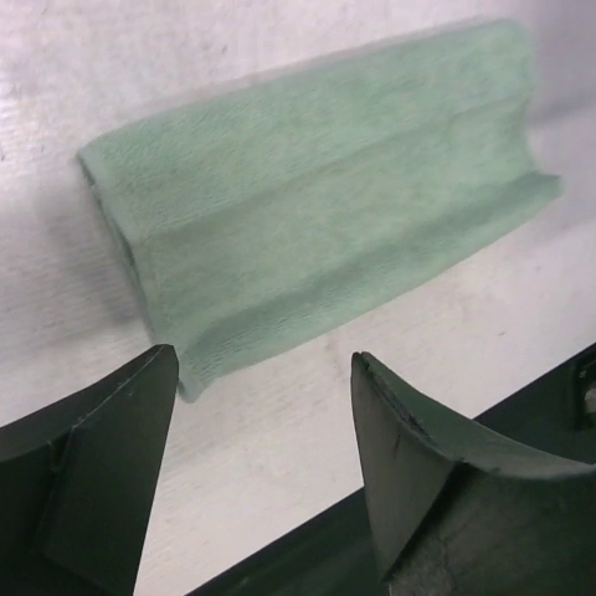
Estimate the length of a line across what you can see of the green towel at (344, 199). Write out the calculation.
Real span ≈ 13.6 cm
Edges: (294, 75), (385, 301)
Span in the image = √((385 − 294)² + (301 − 75)²) = 244 px
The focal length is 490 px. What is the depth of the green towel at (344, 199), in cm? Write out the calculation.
Distance = focal length × real span / span in the image = 490 × 13.6 / 244 = 27.3 cm
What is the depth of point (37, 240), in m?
0.20
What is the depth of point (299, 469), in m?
0.29
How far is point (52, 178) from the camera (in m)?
0.20
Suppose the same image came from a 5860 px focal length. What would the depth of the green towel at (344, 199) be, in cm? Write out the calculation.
Distance = focal length × real span / span in the image = 5860 × 13.6 / 244 = 326.6 cm
